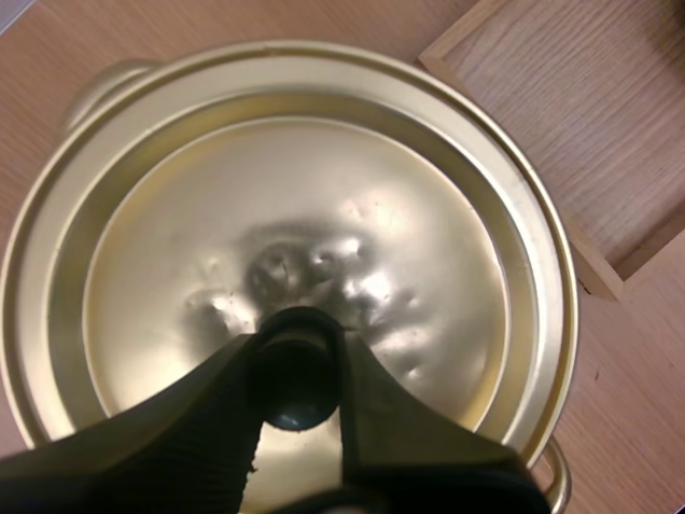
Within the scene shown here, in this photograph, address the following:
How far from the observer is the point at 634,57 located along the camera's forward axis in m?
0.213

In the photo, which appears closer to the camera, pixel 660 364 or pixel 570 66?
pixel 570 66

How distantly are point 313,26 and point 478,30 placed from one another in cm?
8.3

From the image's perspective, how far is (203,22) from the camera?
20.8 cm

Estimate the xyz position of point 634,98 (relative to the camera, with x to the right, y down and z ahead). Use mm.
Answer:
(154, -84, 215)

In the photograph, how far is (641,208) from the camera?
222 millimetres

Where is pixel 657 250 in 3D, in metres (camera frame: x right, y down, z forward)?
(0.162, -0.003, 0.210)

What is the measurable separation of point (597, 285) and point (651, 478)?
0.133m

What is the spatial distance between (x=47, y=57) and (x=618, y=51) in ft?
0.946

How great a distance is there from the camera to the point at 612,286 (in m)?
0.209

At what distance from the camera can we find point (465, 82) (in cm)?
21.0

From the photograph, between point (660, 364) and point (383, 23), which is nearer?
point (383, 23)

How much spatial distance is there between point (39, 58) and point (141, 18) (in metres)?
0.053

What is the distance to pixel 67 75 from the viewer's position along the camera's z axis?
208mm

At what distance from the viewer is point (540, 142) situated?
8.49 inches

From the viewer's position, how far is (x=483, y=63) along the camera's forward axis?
0.209m

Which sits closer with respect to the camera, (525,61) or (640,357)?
(525,61)
